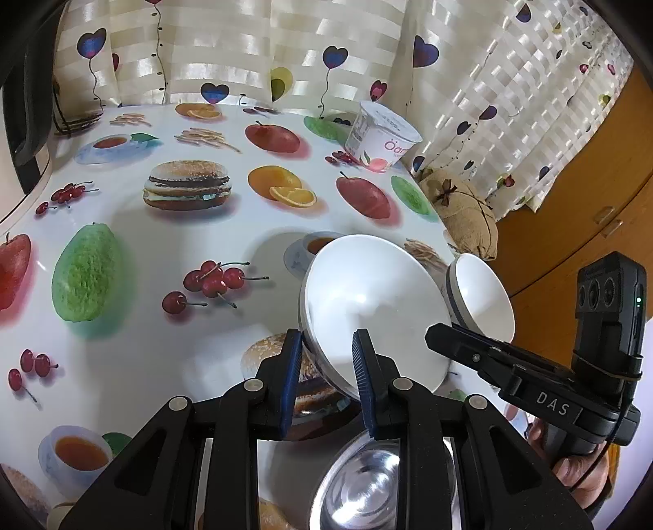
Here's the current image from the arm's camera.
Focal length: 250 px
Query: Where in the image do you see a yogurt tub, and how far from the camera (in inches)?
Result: (382,141), 12.9 inches
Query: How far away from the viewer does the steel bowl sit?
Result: 5.5 inches
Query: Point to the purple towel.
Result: I can't spot any purple towel.
